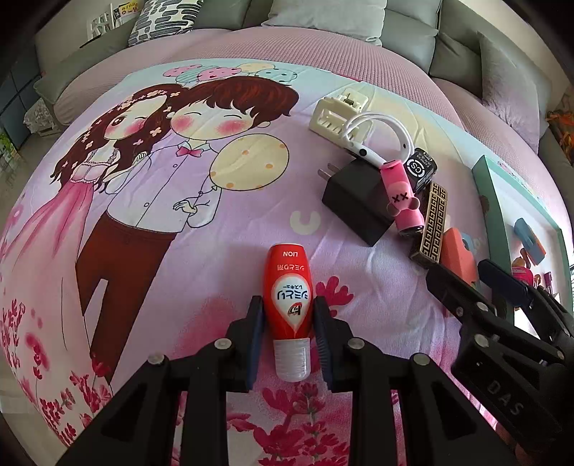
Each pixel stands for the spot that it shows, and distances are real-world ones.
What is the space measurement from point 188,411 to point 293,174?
16.1 centimetres

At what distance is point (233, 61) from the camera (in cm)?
26.5

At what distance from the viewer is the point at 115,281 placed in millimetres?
117

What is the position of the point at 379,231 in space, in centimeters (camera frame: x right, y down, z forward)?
(5.9, -1.0, 13.2)

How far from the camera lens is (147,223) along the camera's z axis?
0.14 meters

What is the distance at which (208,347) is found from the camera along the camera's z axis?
0.07 metres

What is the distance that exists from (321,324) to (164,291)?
95 mm

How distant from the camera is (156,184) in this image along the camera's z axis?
0.15 metres

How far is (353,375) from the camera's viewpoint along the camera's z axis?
65mm

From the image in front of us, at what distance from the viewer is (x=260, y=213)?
14.7cm

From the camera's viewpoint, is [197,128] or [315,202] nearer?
[315,202]

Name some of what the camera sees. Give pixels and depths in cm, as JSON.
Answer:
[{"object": "black charger", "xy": [359, 201], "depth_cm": 13.2}, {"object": "red bottle", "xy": [289, 294], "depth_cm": 10.8}]

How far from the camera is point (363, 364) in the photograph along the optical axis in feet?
0.21

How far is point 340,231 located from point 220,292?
0.09 metres

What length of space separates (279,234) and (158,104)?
0.752 feet

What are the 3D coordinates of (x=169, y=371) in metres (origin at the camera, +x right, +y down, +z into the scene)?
(-0.042, 0.045, 0.062)

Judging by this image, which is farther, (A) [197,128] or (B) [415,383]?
(A) [197,128]

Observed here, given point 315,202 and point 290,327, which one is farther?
point 315,202
